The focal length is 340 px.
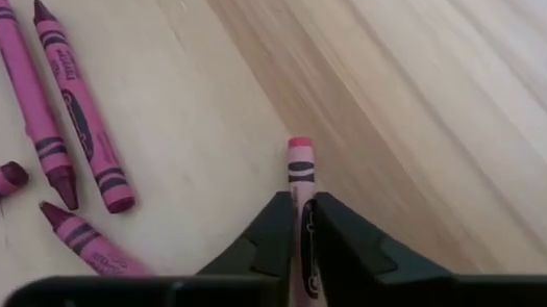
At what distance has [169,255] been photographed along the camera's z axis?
104mm

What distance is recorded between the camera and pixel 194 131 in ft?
0.381

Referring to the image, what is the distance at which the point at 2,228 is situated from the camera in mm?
106

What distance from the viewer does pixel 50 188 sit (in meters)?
0.109

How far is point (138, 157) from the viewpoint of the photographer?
0.113 meters

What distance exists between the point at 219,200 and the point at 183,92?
4.1 centimetres

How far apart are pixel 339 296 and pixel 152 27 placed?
0.370ft

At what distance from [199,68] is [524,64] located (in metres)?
0.123

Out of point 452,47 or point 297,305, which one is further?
point 452,47

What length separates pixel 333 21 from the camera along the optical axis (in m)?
0.130

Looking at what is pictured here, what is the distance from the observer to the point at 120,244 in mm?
105

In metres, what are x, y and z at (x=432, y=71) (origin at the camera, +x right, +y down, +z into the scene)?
(0.059, -0.031, 0.125)

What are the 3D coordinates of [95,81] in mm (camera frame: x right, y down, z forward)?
(-64, -26, 121)

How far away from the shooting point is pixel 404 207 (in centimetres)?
11.0

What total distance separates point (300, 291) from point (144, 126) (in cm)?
7.4

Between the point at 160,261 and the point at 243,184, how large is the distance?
0.112ft

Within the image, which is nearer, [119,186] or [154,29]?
[119,186]

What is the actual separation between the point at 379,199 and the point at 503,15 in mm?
94

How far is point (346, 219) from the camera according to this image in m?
0.085

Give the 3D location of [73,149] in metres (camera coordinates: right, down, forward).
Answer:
(-0.067, -0.001, 0.113)

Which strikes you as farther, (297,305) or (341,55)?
(341,55)
